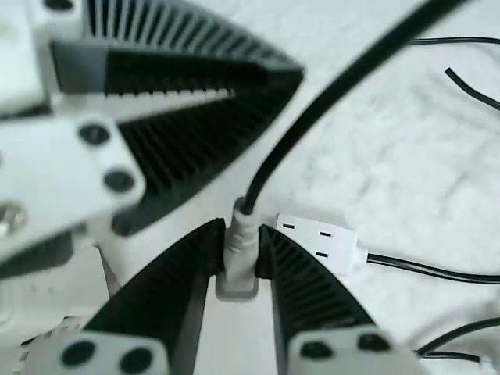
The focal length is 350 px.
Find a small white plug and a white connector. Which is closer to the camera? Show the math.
Small white plug: pixel (237, 283), depth ≈ 12.8 cm
White connector: pixel (330, 242), depth ≈ 22.1 cm
Compare the depths: 12.8 < 22.1
Answer: small white plug
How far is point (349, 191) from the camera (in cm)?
23.1
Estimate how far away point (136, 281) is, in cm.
9.8
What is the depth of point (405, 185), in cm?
22.9
